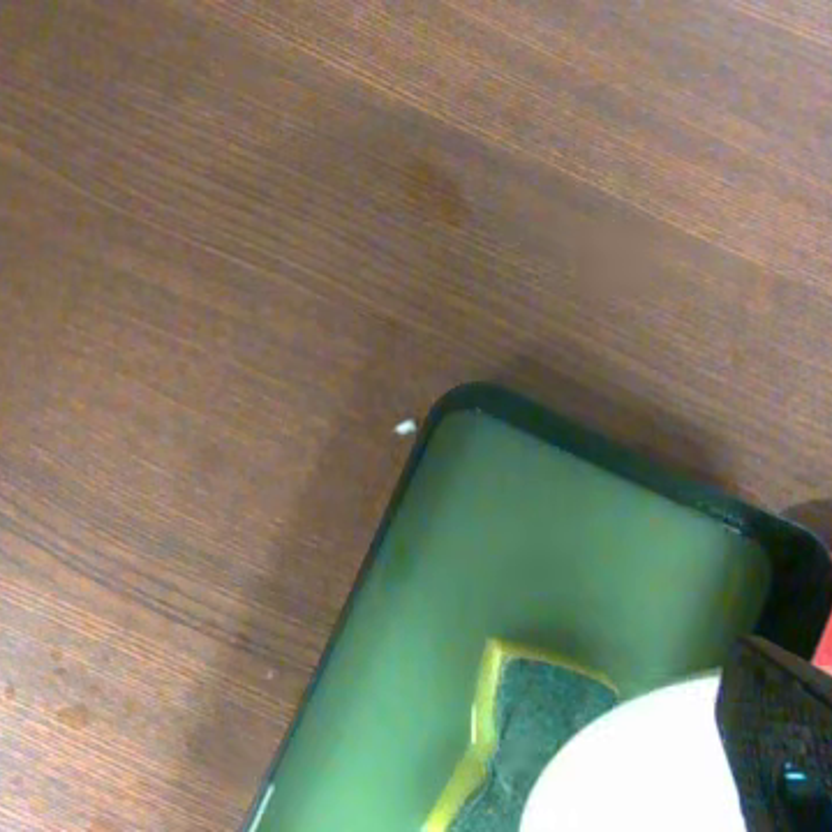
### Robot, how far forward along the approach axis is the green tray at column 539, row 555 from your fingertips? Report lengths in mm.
213 mm

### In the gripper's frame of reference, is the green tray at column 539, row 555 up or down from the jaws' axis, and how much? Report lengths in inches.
down: 5.4 in

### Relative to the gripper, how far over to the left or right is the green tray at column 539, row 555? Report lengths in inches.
right: 3.3 in

